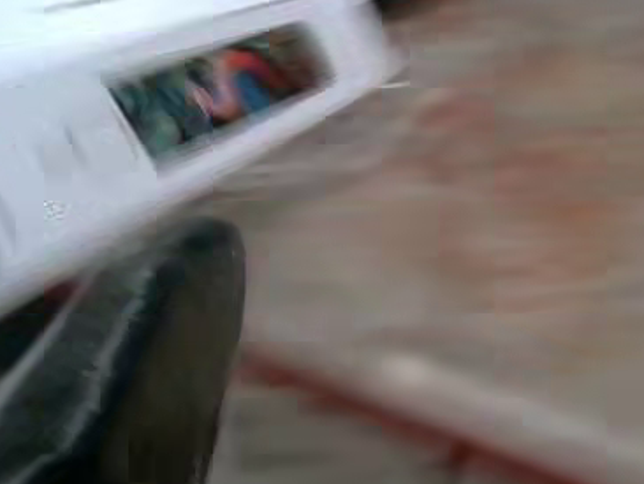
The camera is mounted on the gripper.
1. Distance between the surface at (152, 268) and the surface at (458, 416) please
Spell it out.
Seventeen centimetres.
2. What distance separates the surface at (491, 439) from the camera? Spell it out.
Twenty-one centimetres.
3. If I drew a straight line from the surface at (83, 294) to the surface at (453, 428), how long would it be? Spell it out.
Seventeen centimetres.
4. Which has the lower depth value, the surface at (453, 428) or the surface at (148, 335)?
The surface at (148, 335).
